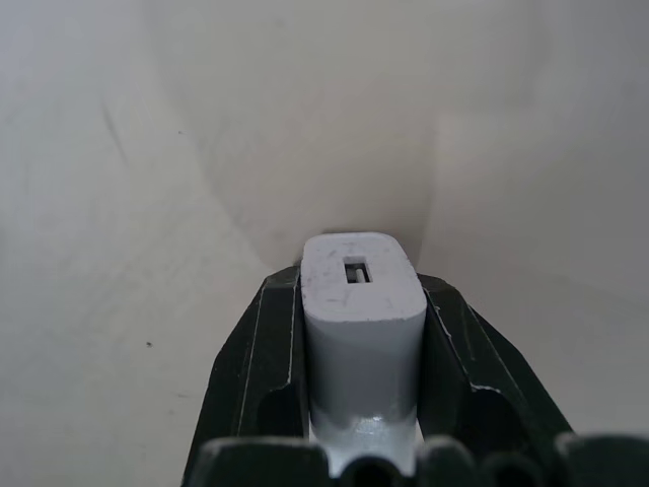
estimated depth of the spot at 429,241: 10.2 centimetres.
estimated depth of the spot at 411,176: 9.6 centimetres.
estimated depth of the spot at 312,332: 7.2 centimetres.
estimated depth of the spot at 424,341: 7.5 centimetres.
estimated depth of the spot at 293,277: 8.5 centimetres.
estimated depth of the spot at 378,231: 10.2 centimetres.
